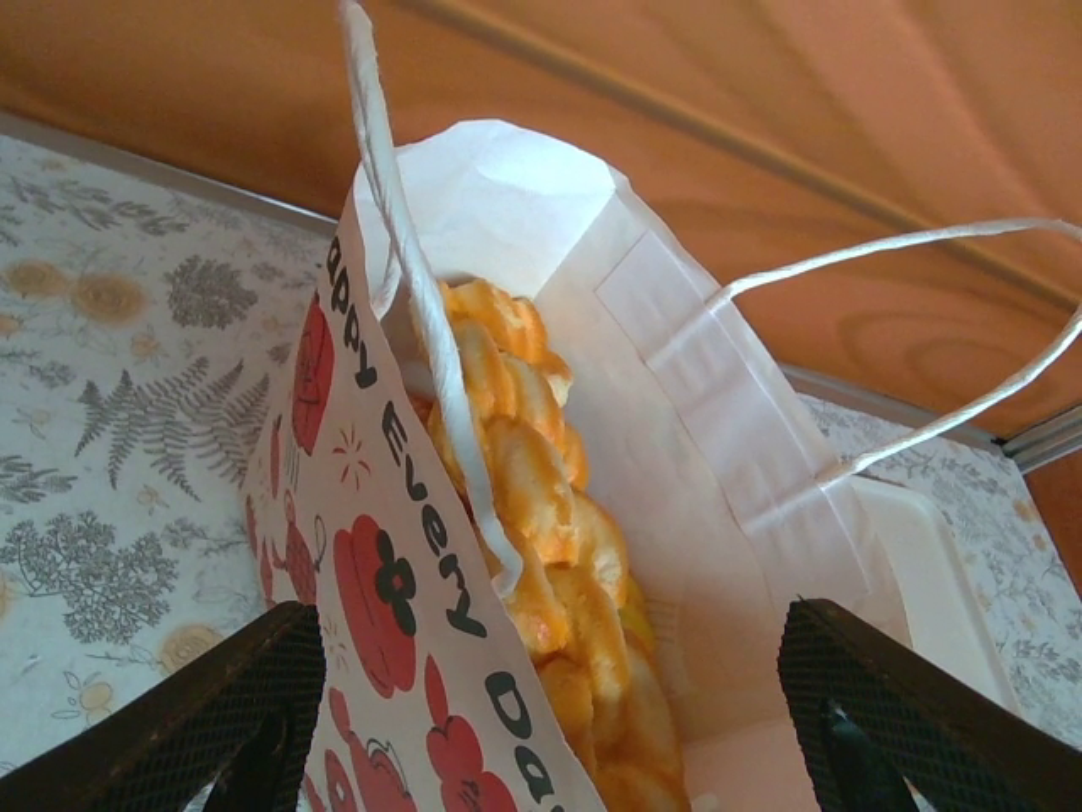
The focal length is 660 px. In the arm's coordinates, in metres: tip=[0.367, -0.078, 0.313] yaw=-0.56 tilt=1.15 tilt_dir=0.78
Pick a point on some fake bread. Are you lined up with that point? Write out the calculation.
Fake bread: at (577, 608)
Spot straight below the gripper: (271, 808)
Offset right in the image ≈ 0.054 m
Offset up in the image ≈ 0.041 m
Image right, in the arm's axes = (cos(yaw), sin(yaw)) = (cos(-0.56), sin(-0.56)) = (0.847, -0.531)
Image up, in the arm's axes = (-sin(yaw), cos(yaw)) = (0.531, 0.847)
Move = offset right × image right + offset up × image up = 0.054 × (0.847, -0.531) + 0.041 × (0.531, 0.847) = (0.068, 0.006) m
New position = tip + move = (0.367, -0.078) + (0.068, 0.006) = (0.435, -0.072) m
Distance to move = √(0.068² + 0.006²) = 0.068 m
Lined up (within 0.02 m)? 0.068 ≥ 0.02, so no
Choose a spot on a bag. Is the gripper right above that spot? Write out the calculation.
Bag: at (731, 498)
Spot straight below the gripper: (271, 808)
Offset right in the image ≈ 0.122 m
Offset up in the image ≈ 0.093 m
Image right, in the arm's axes = (cos(yaw), sin(yaw)) = (cos(-0.56), sin(-0.56)) = (0.847, -0.531)
Image up, in the arm's axes = (-sin(yaw), cos(yaw)) = (0.531, 0.847)
Move = offset right × image right + offset up × image up = 0.122 × (0.847, -0.531) + 0.093 × (0.531, 0.847) = (0.153, 0.014) m
New position = tip + move = (0.367, -0.078) + (0.153, 0.014) = (0.520, -0.064) m
Distance to move = √(0.153² + 0.014²) = 0.154 m
Lined up (within 0.02 m)? 0.154 ≥ 0.02, so no
